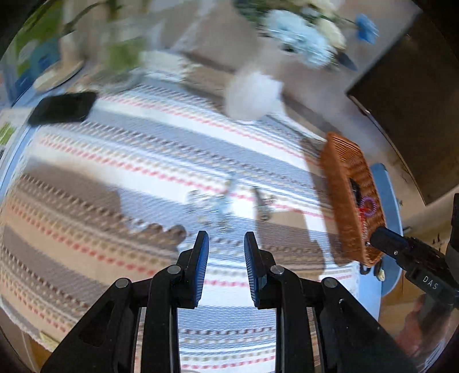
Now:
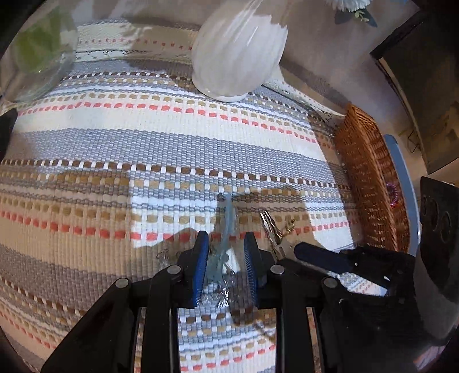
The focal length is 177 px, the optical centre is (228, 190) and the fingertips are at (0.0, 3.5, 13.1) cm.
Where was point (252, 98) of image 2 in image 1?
[260, 124]
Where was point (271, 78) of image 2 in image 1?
[276, 111]
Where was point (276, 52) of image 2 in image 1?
[274, 97]
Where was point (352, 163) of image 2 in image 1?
[331, 178]
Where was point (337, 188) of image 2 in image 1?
[315, 190]
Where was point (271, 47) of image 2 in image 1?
[271, 94]
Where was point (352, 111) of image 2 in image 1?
[329, 137]
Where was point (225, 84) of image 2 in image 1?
[243, 113]
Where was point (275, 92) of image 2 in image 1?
[277, 121]
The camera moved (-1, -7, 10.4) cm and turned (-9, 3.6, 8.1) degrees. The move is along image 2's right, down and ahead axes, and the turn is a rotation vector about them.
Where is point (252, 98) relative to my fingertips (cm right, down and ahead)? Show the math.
Match in image 1: (260, 124)
Lens distortion: large, but it has little effect on this depth
Corrected for the turn = (260, 124) rotated by (9, -3.6, -8.1) degrees = (238, 87)
Shift in x = 238 - 252 = -14 px
Pixels from centre = 238 - 228 = 10 px
Depth = (focal length × move right - pixels from centre × move ahead) / shift = (177 × (-1) - 10 × 10.4) / (-14) = (-177 - 104) / (-14) = -281 / (-14) = 20.1 cm
Right of the camera ≈ 3.0 cm
Down from the camera ≈ -11.7 cm
From the fingertips = (right, down, depth) - fingertips = (3.0, -11.7, 20.1) - (0.0, 3.5, 13.1) = (3.0, -15.2, 7.0) cm
Between the fingers? no
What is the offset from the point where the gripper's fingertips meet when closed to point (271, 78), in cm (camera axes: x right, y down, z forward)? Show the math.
Match in image 1: (276, 111)
Lens distortion: too large to triangulate
Estimated depth ≈ 22.5 cm
Right of the camera ≈ 6.5 cm
Down from the camera ≈ -17.2 cm
From the fingertips = (right, down, depth) - fingertips = (6.5, -17.2, 22.5) - (0.0, 3.5, 13.1) = (6.5, -20.7, 9.4) cm
Between the fingers? no
